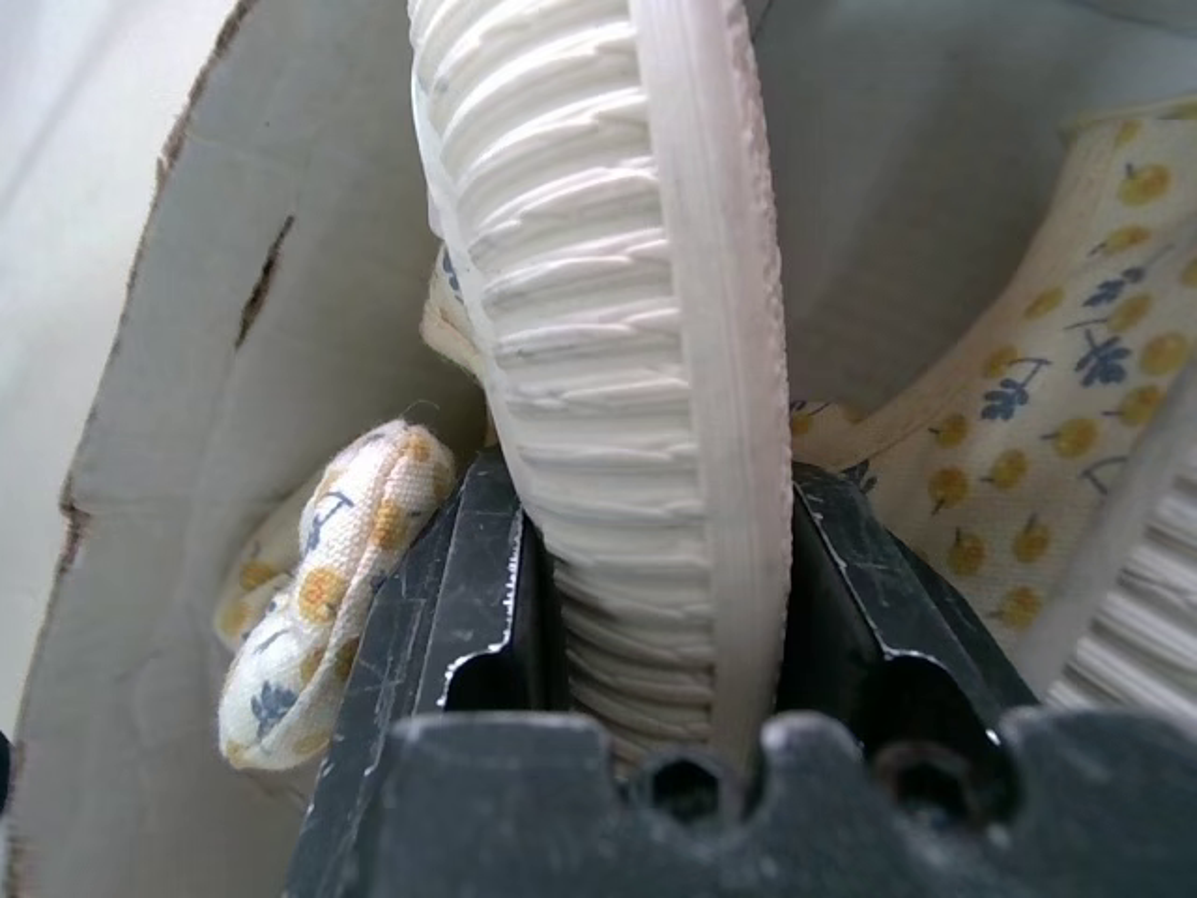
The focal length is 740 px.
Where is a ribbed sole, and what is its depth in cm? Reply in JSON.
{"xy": [591, 130], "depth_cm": 5.5}
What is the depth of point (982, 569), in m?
0.08
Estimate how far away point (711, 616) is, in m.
0.06
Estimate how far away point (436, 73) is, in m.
0.06
